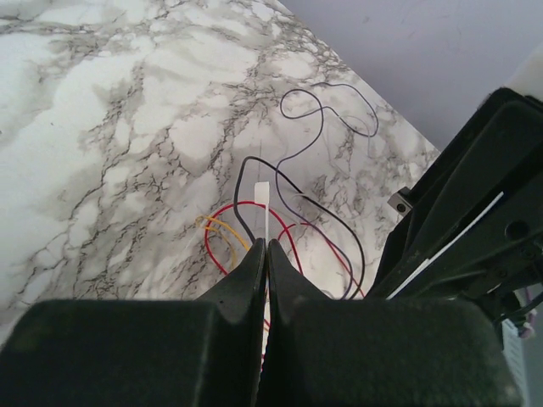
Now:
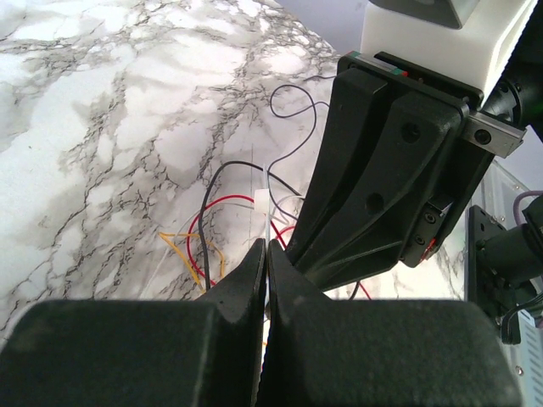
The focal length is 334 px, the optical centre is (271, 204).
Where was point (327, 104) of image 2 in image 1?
[333, 110]
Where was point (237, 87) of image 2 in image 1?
[249, 86]
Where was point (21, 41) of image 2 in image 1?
[47, 24]
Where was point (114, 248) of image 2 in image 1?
[127, 227]
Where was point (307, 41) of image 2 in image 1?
[316, 49]
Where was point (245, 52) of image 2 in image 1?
[257, 53]
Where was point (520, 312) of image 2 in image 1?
[504, 322]
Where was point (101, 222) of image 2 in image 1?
[116, 201]
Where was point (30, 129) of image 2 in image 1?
[53, 107]
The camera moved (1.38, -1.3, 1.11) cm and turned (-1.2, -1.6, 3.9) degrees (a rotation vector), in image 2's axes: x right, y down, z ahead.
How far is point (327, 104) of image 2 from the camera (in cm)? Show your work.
Match in image 1: (333, 110)
Lens distortion: small
With the camera's turn undone = (333, 110) rotated by (1.2, 1.6, -3.9) degrees = (336, 98)
Disparity in x = 336 − 327 = 9 px, too small to triangulate
Estimated depth ≈ 44.9 cm
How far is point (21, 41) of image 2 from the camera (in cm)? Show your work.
Match in image 1: (47, 24)
Lens distortion: small
With the camera's turn undone = (47, 24) rotated by (1.2, 1.6, -3.9) degrees = (46, 34)
Disparity in x = 46 − 21 = 25 px
Pixels from centre = 46 − 271 = -225 px
Depth = (focal length × move right − pixels from centre × move ahead) ÷ disparity = (334 × 1.38 − (-225) × 1.11) ÷ 25 = (460.92 − (-249.75)) ÷ 25 = 710.67 ÷ 25 = 28.4 cm
